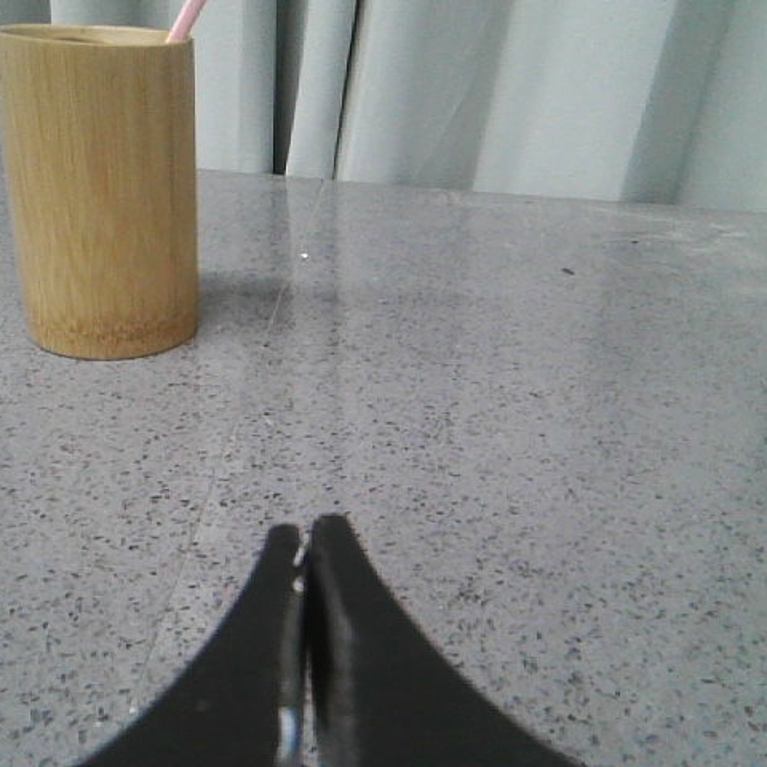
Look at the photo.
what is distance of the pale pink chopstick to the camera
a: 49.3 cm b: 12.6 cm c: 19.8 cm d: 31.3 cm
Answer: d: 31.3 cm
If I wanted my jaws lined up with the pale pink chopstick, how far would I slide sideways?
a: left 5.5 cm b: right 5.5 cm
Answer: a: left 5.5 cm
